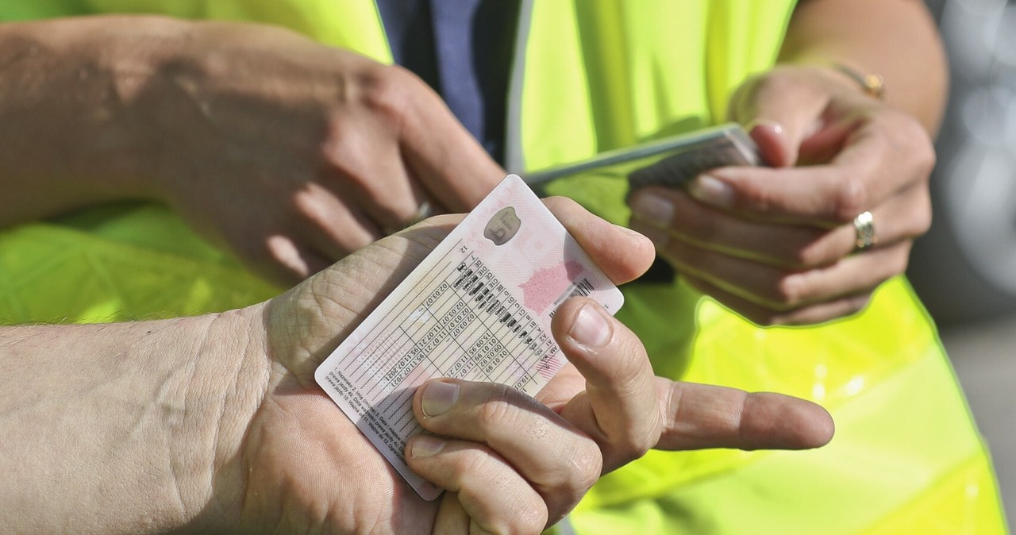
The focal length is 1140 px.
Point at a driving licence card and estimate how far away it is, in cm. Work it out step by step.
Pixel: (467, 317)
Opposite edges: (351, 418), (567, 232)
Size in the image = sqrt((567 - 351)^2 + (418 - 232)^2) = 285 px
Physical size ≈ 8.5 cm
Distance from the camera = focal length * physical size / size in the image = 1140 * 8.5 / 285 = 34.0 cm
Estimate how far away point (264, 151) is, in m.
0.384
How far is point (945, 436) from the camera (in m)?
0.428
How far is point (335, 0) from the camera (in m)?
0.377
